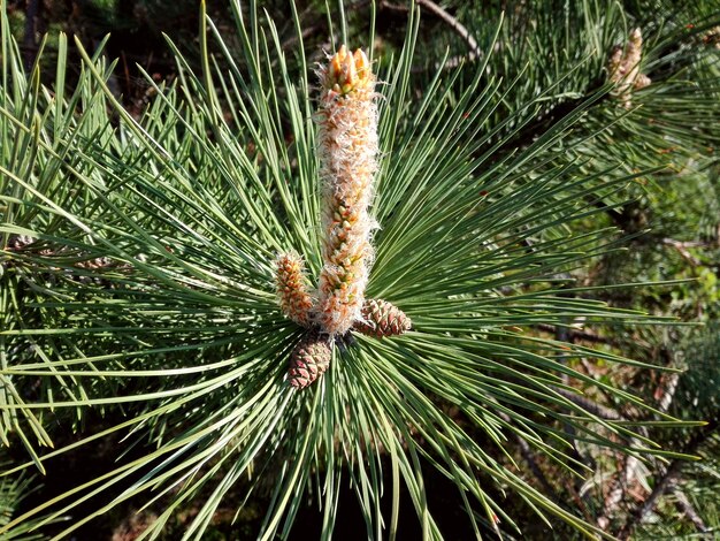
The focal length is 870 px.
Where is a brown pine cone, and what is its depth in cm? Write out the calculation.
Position in the image: (382, 319)
Edge pixels: (357, 321), (412, 324)
Size in pixels = √((412 - 357)² + (324 - 321)²) = 55 px
Physical size ≈ 1.9 cm
Depth = focal length · physical size / size in pixels = 870 · 1.9 / 55 = 30.1 cm
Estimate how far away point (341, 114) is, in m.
0.267
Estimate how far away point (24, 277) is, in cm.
31.2
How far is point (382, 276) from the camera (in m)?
0.328
